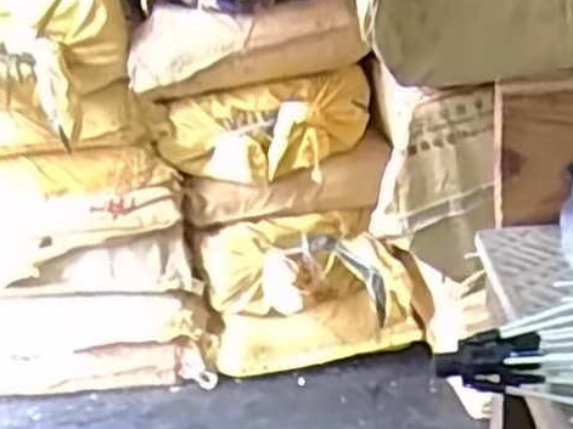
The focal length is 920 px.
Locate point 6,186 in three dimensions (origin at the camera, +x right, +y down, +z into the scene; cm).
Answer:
(-52.5, -5.1, 176.7)

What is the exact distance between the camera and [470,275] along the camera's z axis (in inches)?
63.91

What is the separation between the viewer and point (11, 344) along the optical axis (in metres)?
1.89

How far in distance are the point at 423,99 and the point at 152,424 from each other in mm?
821

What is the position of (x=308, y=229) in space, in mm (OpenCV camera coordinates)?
(44, 30, 1839)

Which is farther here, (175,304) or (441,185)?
(175,304)

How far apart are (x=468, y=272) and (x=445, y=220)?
11.3 cm

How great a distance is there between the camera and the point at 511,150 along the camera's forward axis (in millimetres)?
591

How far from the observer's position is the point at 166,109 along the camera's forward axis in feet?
5.79

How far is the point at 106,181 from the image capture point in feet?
5.77

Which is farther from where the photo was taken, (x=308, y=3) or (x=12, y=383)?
(x=12, y=383)

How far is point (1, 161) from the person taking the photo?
177.0cm

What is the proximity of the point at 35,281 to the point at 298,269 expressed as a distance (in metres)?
0.51

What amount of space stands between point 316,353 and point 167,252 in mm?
375

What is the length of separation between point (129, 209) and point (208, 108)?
0.24 metres

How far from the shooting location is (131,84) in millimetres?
1689

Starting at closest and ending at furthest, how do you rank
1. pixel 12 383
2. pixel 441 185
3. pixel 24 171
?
pixel 441 185 → pixel 24 171 → pixel 12 383

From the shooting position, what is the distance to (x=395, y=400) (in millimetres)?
1831

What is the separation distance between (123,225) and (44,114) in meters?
0.25

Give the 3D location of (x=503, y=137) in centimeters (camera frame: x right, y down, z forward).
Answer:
(14.0, -4.9, 59.3)

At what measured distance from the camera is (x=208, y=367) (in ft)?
6.28

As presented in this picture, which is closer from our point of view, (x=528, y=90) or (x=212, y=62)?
(x=528, y=90)

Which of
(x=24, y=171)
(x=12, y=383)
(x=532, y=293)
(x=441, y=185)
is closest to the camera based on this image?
(x=532, y=293)
